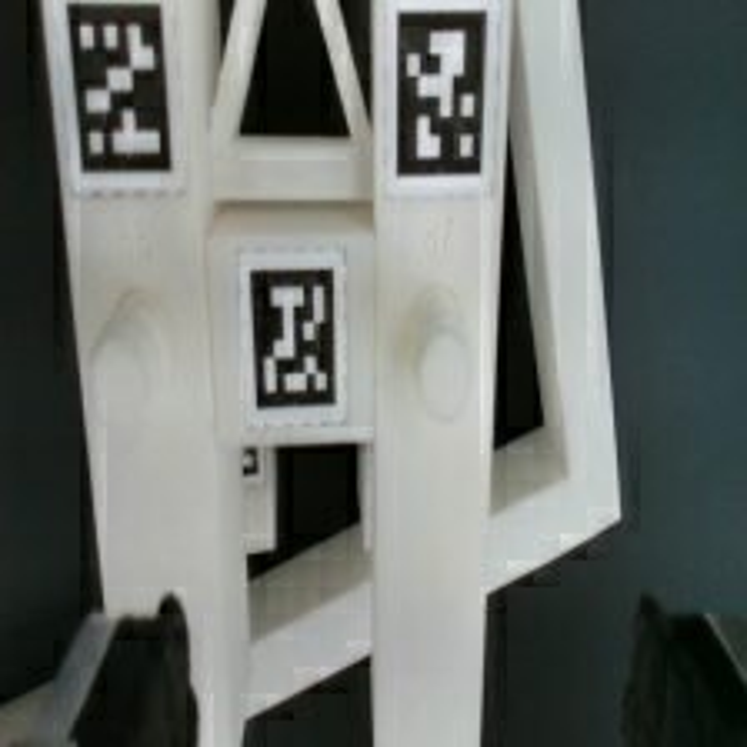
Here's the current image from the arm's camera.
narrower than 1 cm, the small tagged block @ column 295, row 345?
Nope
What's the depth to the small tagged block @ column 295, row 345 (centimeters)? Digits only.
13.0
